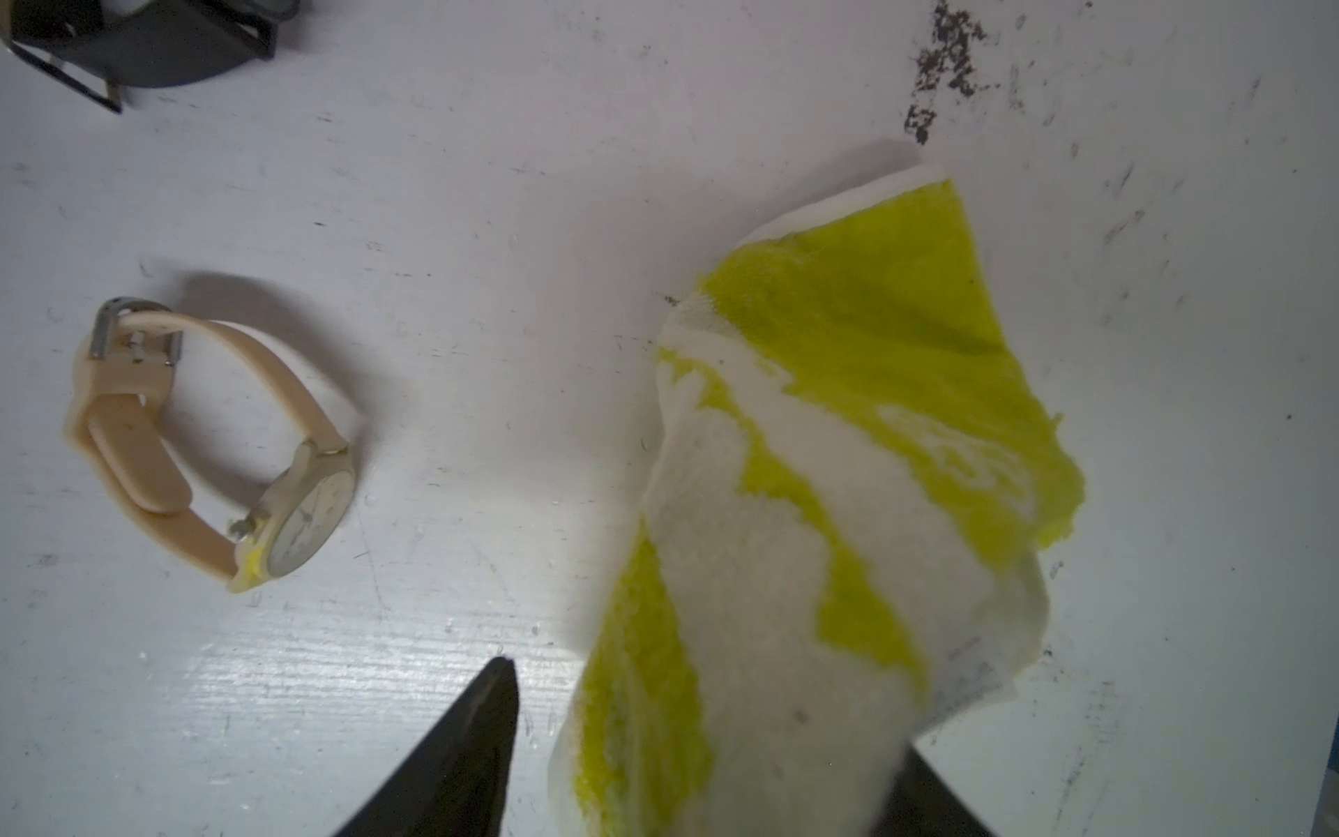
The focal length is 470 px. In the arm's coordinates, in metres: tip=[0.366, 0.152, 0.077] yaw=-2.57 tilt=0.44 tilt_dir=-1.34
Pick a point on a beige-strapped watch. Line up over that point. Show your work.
Beige-strapped watch: pixel (127, 356)
Going straight down, the gripper lands at: (637, 561)
Gap right in the image: about -0.131 m
Gap up in the image: about 0.062 m
Image right, in the arm's axes = (cos(yaw), sin(yaw)) = (cos(-2.57), sin(-2.57)) = (-0.841, -0.541)
Image up, in the arm's axes = (-sin(yaw), cos(yaw)) = (0.541, -0.841)
Move = gap right * image right + gap up * image up = -0.131 * (-0.841, -0.541) + 0.062 * (0.541, -0.841) = (0.144, 0.019) m
Goal = tip + move = (0.366, 0.152) + (0.144, 0.019) = (0.510, 0.171) m
Distance to move = sqrt(0.144^2 + 0.019^2) = 0.145 m
Lined up before moving (within 0.02 m)? 0.145 >= 0.02, so no
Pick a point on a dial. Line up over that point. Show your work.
Dial: pixel (318, 513)
Going straight down, the gripper lands at: (637, 561)
Gap right in the image: about -0.088 m
Gap up in the image: about 0.024 m
Image right, in the arm's axes = (cos(yaw), sin(yaw)) = (cos(-2.57), sin(-2.57)) = (-0.841, -0.541)
Image up, in the arm's axes = (-sin(yaw), cos(yaw)) = (0.541, -0.841)
Move = gap right * image right + gap up * image up = -0.088 * (-0.841, -0.541) + 0.024 * (0.541, -0.841) = (0.087, 0.027) m
Goal = tip + move = (0.366, 0.152) + (0.087, 0.027) = (0.453, 0.179) m
Distance to move = sqrt(0.087^2 + 0.027^2) = 0.091 m
Lined up before moving (within 0.02 m)? 0.091 >= 0.02, so no
